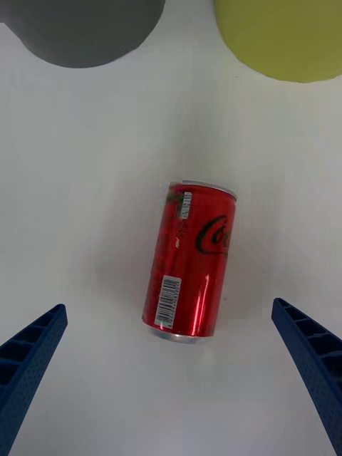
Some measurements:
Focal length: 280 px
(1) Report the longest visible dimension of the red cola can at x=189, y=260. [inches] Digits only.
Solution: 4.1
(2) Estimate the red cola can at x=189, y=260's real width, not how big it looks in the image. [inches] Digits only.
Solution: 2.0
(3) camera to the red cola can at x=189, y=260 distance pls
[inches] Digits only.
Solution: 7.1
